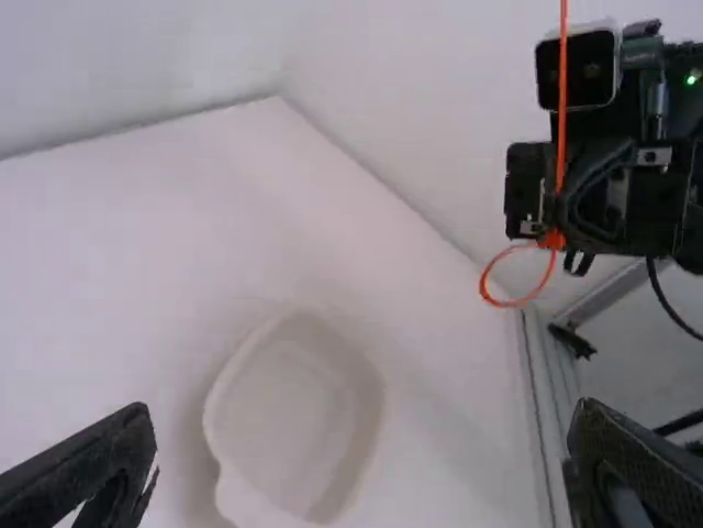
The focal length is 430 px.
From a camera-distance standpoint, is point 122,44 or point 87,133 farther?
point 87,133

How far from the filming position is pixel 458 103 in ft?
2.721

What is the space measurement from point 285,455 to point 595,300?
0.771 m

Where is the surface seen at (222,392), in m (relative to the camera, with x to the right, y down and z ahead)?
(-0.102, 0.091, 0.316)

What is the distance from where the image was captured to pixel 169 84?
55.1 centimetres

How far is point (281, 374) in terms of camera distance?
406mm

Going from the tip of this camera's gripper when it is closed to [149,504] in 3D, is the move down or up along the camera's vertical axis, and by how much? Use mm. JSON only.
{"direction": "down", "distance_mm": 116}

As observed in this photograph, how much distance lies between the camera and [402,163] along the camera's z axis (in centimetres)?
91.2

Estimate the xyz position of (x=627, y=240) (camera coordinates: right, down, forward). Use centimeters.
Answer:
(15.7, -1.6, 25.1)

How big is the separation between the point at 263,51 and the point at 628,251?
2.242 feet

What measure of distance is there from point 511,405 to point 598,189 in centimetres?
48.4

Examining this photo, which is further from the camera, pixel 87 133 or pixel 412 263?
pixel 412 263

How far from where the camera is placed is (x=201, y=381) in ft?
1.152

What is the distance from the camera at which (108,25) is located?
399 mm

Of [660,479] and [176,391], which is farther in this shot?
[176,391]

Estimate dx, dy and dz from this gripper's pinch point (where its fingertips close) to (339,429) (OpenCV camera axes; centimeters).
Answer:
(-2.0, 11.8, 31.0)

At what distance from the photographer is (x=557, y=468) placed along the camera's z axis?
557mm

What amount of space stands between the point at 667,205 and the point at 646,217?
0.039ft

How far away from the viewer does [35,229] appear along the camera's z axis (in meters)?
0.349

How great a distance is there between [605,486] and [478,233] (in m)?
0.881

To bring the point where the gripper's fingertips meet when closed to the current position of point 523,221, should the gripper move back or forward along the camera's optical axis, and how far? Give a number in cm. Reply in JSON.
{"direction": "forward", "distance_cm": 19.8}

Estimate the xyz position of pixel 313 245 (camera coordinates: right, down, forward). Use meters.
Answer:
(-0.066, -0.031, 0.594)

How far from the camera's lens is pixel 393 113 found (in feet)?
2.859

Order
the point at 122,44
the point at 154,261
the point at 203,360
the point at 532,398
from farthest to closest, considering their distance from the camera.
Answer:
the point at 532,398
the point at 122,44
the point at 154,261
the point at 203,360

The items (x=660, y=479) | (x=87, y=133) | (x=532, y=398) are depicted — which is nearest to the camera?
(x=660, y=479)

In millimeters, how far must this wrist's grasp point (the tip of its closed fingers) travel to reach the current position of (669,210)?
242

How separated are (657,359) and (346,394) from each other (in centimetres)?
84.3
